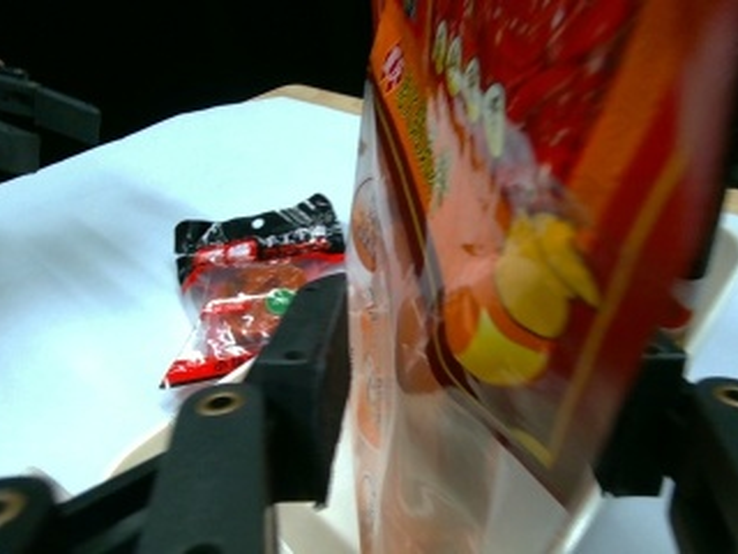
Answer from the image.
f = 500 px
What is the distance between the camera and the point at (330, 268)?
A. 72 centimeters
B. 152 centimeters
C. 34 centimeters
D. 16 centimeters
C.
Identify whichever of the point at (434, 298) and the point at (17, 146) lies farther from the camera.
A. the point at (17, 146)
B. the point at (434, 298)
A.
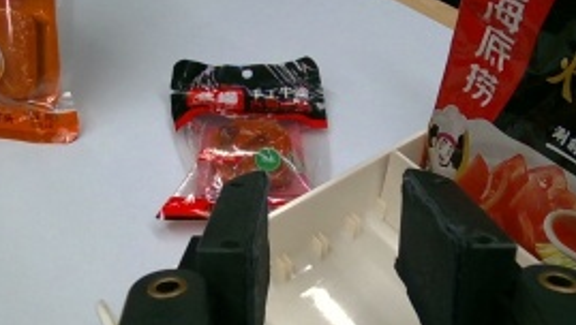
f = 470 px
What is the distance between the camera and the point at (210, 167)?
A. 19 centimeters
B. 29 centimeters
B.
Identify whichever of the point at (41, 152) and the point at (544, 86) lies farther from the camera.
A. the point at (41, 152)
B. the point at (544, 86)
A.
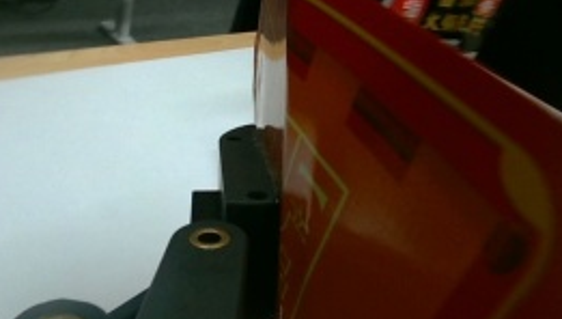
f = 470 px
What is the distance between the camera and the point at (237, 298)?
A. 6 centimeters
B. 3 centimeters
A.
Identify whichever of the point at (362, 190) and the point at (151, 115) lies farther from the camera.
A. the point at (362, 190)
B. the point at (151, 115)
B.
